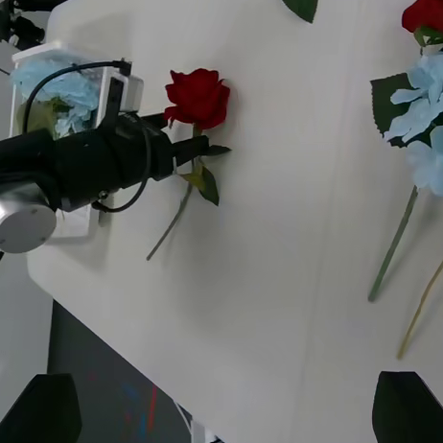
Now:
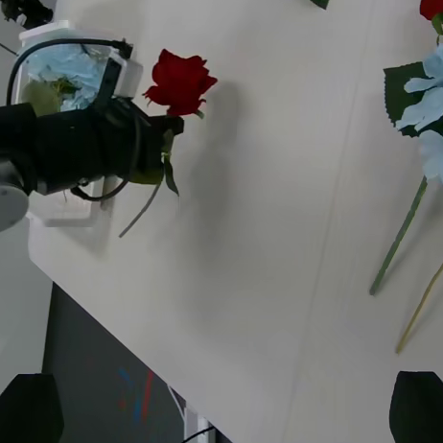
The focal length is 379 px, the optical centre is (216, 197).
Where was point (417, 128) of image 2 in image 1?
[405, 140]
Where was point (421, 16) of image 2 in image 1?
[403, 29]
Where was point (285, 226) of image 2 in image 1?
[282, 237]
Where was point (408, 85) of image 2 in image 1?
[395, 97]
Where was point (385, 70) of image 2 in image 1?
[372, 81]
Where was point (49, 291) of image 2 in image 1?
[50, 309]
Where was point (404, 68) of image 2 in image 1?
[389, 79]
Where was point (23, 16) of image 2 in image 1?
[15, 37]
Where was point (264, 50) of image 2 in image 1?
[253, 64]
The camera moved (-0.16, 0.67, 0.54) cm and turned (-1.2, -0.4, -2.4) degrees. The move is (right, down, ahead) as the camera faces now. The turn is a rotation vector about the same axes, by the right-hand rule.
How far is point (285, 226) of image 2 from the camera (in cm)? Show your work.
Same point in image 1: (282, 237)
Lens distortion: small
Corrected for the turn = (282, 237) rotated by (1.2, 0.4, 2.4) degrees = (283, 232)
Disparity in y = 232 − 226 = 6 px, too small to triangulate
Depth ≈ 44.8 cm
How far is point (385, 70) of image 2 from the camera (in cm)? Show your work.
Same point in image 1: (372, 81)
Lens distortion: small
Corrected for the turn = (372, 81) rotated by (1.2, 0.4, 2.4) degrees = (381, 79)
Disparity in y = 79 − 70 = 9 px, too small to triangulate
Depth ≈ 32.9 cm
